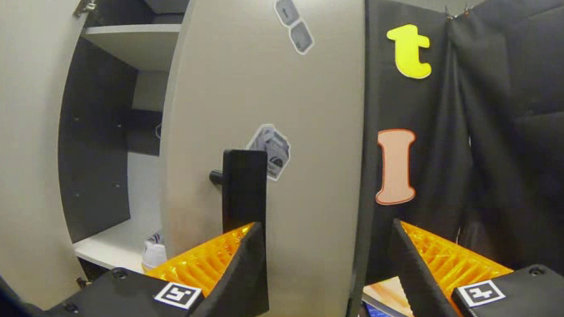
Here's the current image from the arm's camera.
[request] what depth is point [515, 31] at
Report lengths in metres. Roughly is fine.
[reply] around 0.54 m
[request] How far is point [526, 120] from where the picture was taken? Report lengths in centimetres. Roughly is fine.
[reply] around 56 cm
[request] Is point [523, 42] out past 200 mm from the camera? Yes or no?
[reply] yes
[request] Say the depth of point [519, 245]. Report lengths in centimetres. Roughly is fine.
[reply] around 59 cm
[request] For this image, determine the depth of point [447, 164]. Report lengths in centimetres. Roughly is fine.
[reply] around 91 cm
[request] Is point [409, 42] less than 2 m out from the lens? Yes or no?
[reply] yes
